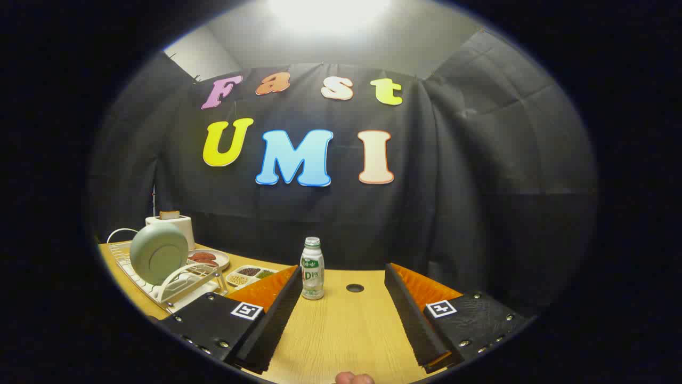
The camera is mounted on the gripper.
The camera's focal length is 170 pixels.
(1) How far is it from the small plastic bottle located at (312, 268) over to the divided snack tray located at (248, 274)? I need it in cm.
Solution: 25cm
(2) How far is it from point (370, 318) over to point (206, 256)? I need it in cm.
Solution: 61cm
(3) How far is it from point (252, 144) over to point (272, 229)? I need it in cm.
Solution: 47cm
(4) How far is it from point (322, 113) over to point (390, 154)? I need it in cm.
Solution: 41cm
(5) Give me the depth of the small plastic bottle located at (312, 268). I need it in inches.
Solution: 15in
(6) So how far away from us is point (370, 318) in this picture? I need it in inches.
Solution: 11in
